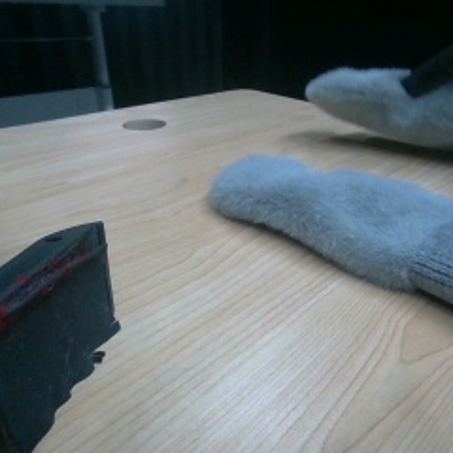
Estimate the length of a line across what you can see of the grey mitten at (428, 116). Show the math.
True span ≈ 5.1 cm
Endpoints: (420, 144), (436, 90)
Span in pixels = √((436 - 420)² + (144 - 90)²) = 56 px
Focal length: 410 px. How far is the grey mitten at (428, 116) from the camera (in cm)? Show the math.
Depth = focal length · true span / span in pixels = 410 · 5.1 / 56 = 37.3 cm
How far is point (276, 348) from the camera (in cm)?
17.9
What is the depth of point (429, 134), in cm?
38.8
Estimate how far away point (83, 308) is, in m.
0.080
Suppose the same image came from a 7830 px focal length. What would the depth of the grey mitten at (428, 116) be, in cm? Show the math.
Depth = focal length · true span / span in pixels = 7830 · 5.1 / 56 = 713.1 cm
